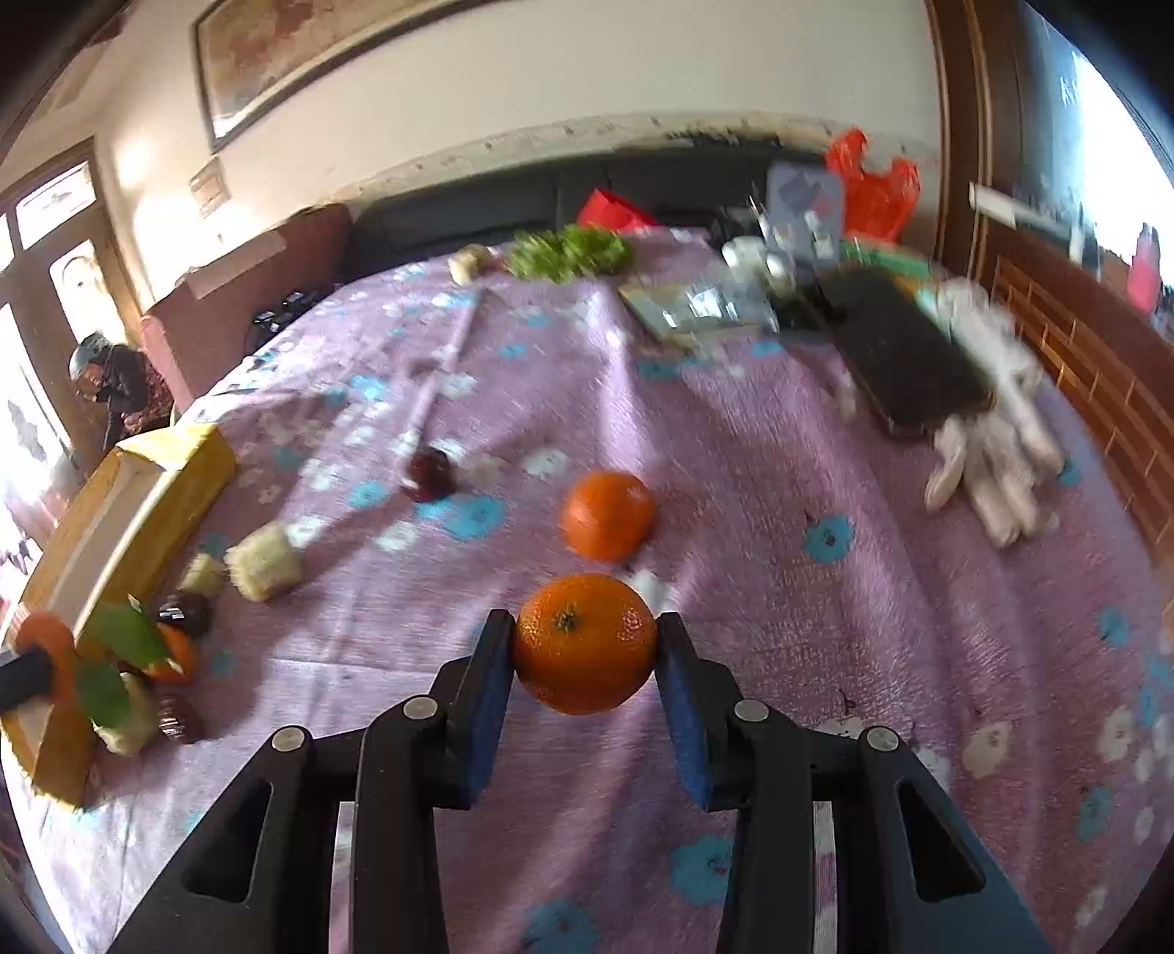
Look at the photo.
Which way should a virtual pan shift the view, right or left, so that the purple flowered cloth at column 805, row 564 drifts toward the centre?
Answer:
Right.
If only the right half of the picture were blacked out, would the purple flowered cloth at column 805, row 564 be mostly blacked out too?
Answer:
Yes.
